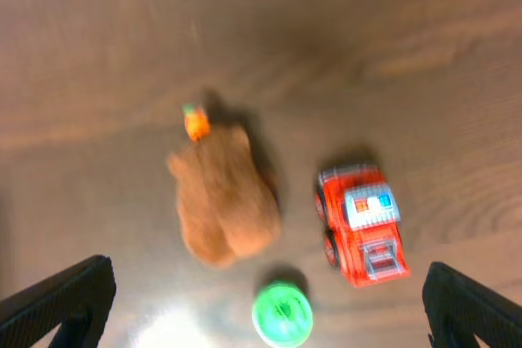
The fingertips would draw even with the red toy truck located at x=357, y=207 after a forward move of 14.3 centimetres.
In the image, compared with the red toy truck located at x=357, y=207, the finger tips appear lower.
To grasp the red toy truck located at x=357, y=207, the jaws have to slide right.
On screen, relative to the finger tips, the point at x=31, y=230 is higher.
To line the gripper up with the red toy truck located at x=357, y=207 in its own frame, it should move 7.1 centimetres to the right and 6.1 centimetres down.
